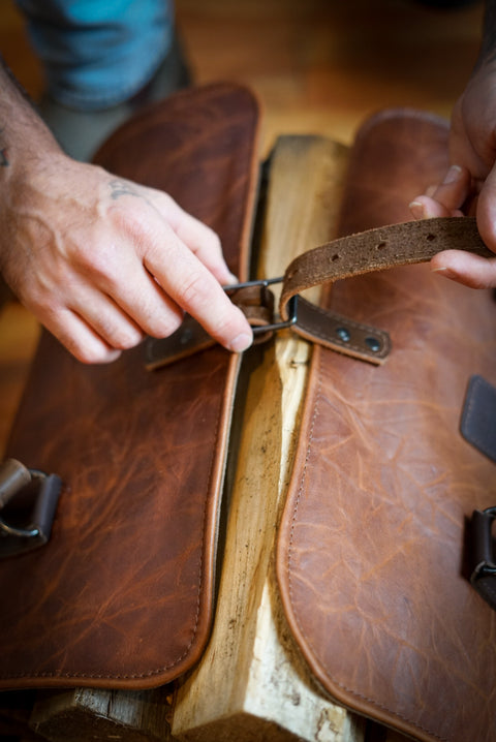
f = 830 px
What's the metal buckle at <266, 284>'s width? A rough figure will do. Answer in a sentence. My estimate is 3 centimeters.
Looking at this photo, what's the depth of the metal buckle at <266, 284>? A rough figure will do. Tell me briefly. Estimated at 45 centimeters.
